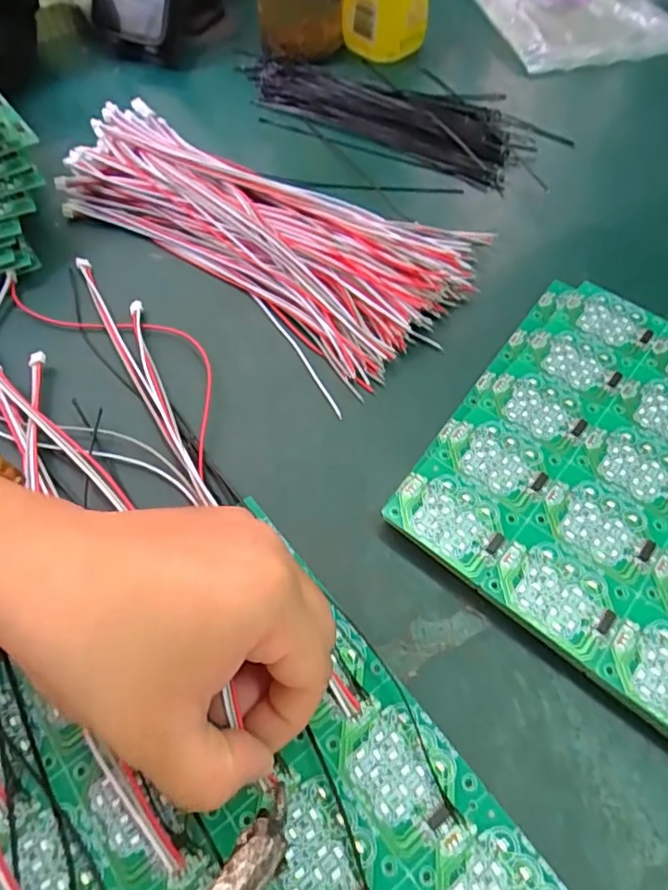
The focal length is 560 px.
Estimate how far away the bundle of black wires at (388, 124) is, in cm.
43.7
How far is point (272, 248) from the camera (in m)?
0.323
